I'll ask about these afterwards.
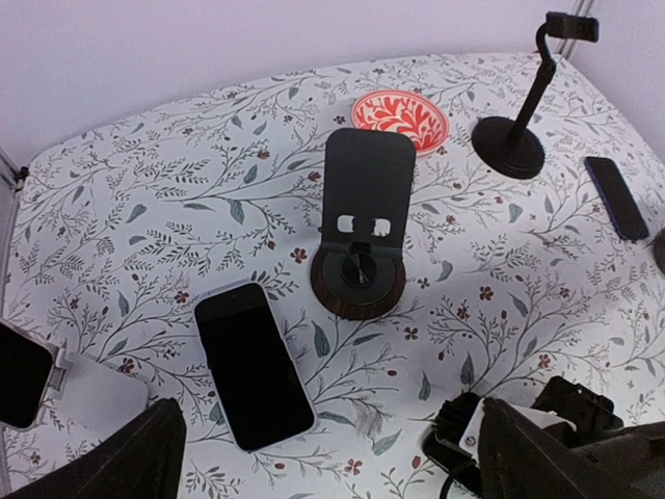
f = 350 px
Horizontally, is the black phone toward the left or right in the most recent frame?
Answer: left
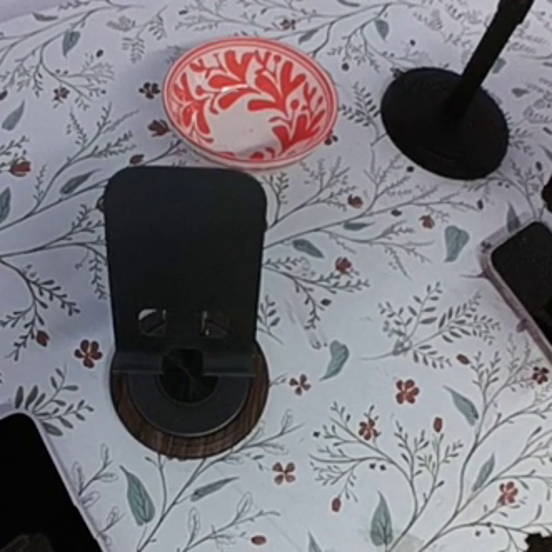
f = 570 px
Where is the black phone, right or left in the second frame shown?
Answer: right
